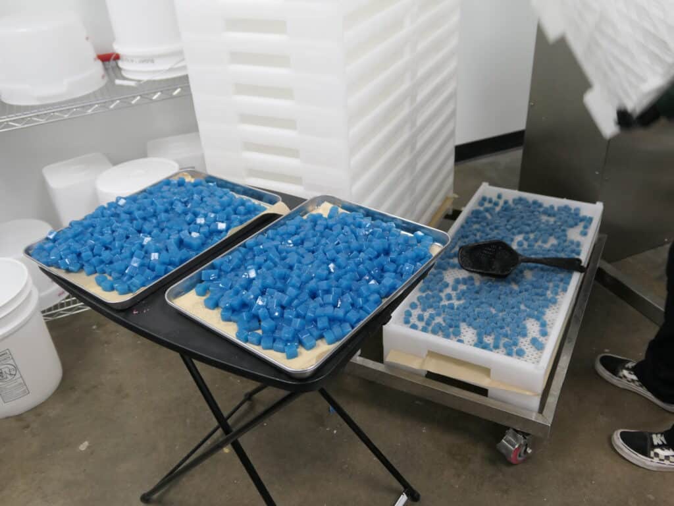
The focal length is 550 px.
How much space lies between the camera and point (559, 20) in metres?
0.68

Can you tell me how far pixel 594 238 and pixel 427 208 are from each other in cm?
56

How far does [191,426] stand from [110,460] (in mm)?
215

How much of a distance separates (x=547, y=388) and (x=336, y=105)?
0.88m

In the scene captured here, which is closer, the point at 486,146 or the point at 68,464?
the point at 68,464

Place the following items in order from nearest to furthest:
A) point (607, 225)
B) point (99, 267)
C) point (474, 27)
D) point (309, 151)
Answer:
1. point (99, 267)
2. point (309, 151)
3. point (607, 225)
4. point (474, 27)

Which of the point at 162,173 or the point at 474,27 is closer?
the point at 162,173

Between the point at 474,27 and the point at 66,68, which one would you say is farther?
the point at 474,27

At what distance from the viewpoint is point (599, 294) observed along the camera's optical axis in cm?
188

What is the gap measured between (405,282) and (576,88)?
50.8 inches

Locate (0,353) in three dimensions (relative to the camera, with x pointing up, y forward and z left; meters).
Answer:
(-0.27, 1.45, 0.89)

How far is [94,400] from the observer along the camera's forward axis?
5.28 feet

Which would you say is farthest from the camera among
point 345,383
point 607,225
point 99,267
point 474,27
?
point 474,27

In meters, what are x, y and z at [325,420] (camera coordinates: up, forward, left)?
(-0.46, 1.50, 0.03)

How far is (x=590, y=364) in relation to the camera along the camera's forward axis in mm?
1614

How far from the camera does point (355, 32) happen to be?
1177mm

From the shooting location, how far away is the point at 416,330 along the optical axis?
136 centimetres

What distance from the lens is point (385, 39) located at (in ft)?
4.54

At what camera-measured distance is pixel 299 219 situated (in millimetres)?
1076

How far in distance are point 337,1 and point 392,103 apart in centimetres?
43

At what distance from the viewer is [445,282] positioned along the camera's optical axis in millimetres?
1560

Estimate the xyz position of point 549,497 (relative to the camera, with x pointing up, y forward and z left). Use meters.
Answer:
(-0.57, 1.27, -0.49)

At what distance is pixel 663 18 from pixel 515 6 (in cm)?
204
